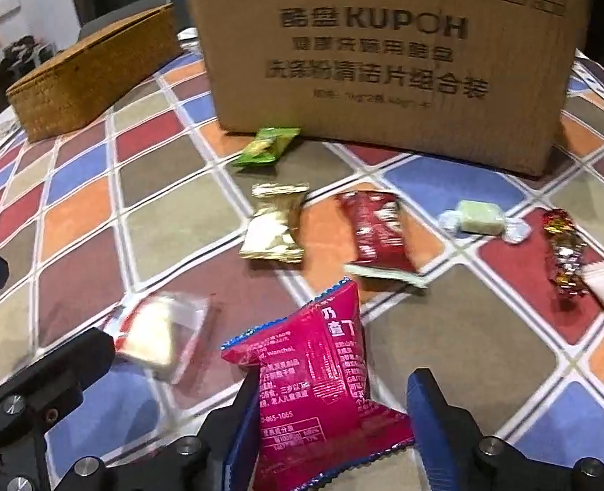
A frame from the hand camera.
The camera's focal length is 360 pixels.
### The spot at [284, 420] — depth? Report lengths in centimeters.
9.9

### How distant is the spot at [193, 242] from the spot at [397, 440]? Report lengths in centimeters.
14.3

### How much distance separates the camera from the spot at [113, 259]? Report lengths in centimeters.
19.3

### Depth estimate for the spot at [180, 360], please. Report lengths in centimeters.
14.0

### Looking at this photo, would you say the spot at [586, 287] is nearer to the camera than the spot at [193, 242]? Yes or no?
Yes

### From where the camera sits, does the spot at [427, 308] lie nearer than the spot at [397, 440]? Yes or no?
No

